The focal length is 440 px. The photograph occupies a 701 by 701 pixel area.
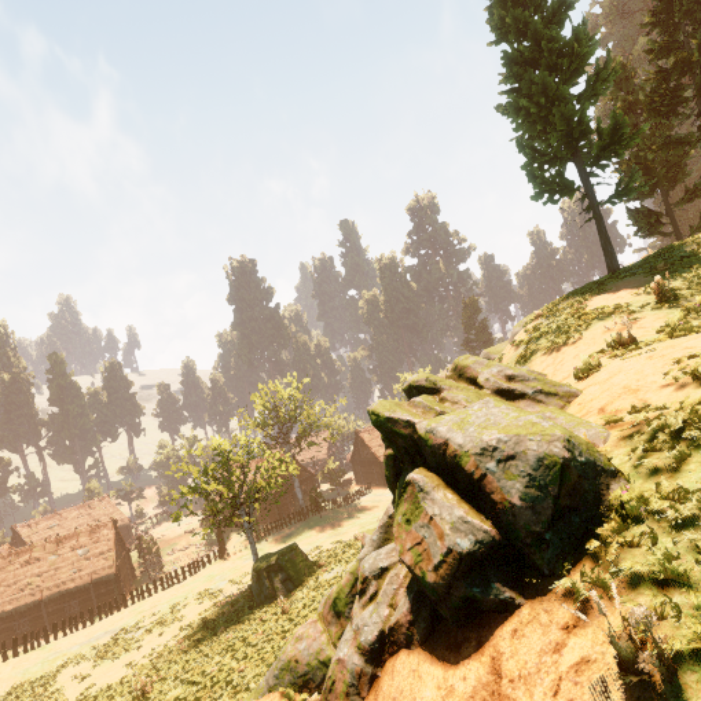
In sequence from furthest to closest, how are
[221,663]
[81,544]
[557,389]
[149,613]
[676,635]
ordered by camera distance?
[81,544], [149,613], [221,663], [557,389], [676,635]

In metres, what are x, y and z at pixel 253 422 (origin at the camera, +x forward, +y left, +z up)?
(46.36, 10.15, -7.85)

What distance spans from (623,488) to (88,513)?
75362mm

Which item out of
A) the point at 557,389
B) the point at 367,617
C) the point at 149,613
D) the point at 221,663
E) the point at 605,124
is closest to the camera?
the point at 367,617

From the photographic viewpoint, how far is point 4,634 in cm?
3895

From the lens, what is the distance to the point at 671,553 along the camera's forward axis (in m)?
3.70

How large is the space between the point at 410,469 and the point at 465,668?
336 centimetres

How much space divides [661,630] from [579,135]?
64.8ft

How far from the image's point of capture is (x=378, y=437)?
203ft

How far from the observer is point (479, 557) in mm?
4559

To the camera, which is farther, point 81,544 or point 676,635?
point 81,544

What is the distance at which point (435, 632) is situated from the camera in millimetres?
5064

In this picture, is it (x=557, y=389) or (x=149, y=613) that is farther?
(x=149, y=613)

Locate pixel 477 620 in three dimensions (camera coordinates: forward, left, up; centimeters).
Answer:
(464, -142, -302)

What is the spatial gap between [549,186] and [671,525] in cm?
1809

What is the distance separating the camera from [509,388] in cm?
849

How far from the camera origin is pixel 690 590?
337 centimetres

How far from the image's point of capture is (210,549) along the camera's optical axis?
54.9m

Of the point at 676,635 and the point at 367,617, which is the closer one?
the point at 676,635

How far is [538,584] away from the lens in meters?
4.38

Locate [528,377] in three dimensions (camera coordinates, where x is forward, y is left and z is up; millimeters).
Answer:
(8578, -3539, -571)

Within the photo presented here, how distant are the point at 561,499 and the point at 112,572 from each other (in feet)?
163

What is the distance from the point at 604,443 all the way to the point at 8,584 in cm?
5393
